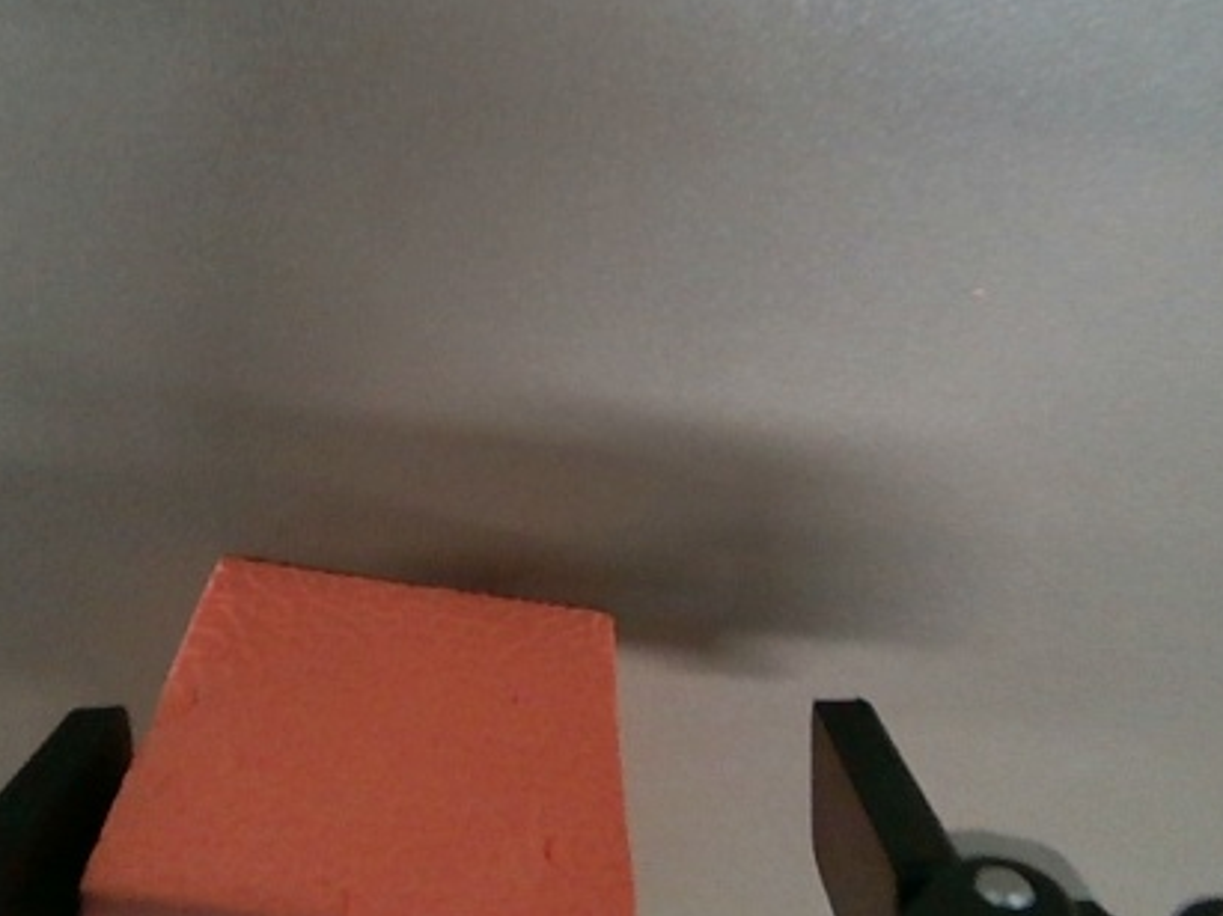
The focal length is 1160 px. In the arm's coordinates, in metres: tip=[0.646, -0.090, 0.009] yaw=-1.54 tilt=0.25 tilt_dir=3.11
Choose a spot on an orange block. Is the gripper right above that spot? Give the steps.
Orange block: pixel (370, 816)
Where the gripper would land: (476, 726)
Error right in the image ~ -0.010 m
Error up in the image ~ 0.011 m (as if seen from straight overhead; perspective puts the point's pixel below the landing spot)
Image right, in the arm's axes = (cos(yaw), sin(yaw)) = (cos(-1.54), sin(-1.54)) = (0.031, -1.000)
Image up, in the arm's axes = (-sin(yaw), cos(yaw)) = (1.000, 0.031)
Move = error right * image right + error up * image up = -0.010 * (0.031, -1.000) + 0.011 * (1.000, 0.031) = (0.011, 0.010) m
Target = tip + move = (0.646, -0.090) + (0.011, 0.010) = (0.657, -0.080) m
Length of the move = sqrt(0.011**2 + 0.010**2) = 0.015 m
Lined up (within 0.02 m)? 0.015 < 0.02, so yes
